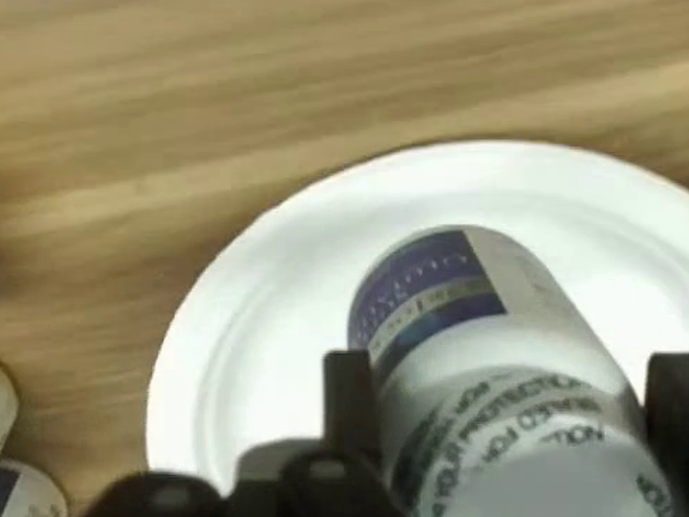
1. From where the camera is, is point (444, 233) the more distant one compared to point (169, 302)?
nope
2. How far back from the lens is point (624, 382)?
16.1 centimetres
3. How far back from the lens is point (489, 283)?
18.1 centimetres
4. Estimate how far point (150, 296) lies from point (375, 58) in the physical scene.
10.9 centimetres
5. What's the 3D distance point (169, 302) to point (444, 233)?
15.3 centimetres
